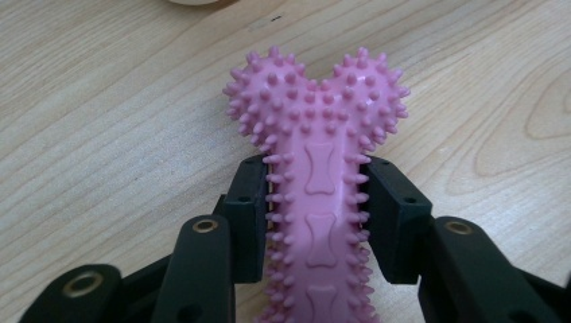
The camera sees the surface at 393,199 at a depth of 2.8 inches.
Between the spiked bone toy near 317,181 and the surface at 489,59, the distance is 4.6 inches.
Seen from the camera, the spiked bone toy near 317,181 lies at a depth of 3.0 inches.
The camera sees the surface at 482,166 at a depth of 4.9 inches.
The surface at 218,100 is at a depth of 5.1 inches.
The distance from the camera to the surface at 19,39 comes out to 5.3 inches.
